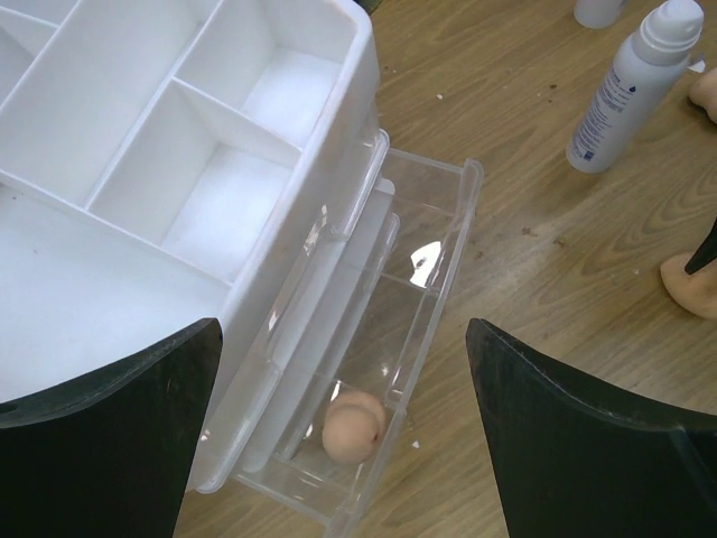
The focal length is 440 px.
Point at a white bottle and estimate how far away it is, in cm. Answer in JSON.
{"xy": [651, 62], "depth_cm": 27.6}
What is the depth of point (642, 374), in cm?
34.4
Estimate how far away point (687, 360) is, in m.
0.343
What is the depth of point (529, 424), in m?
0.097
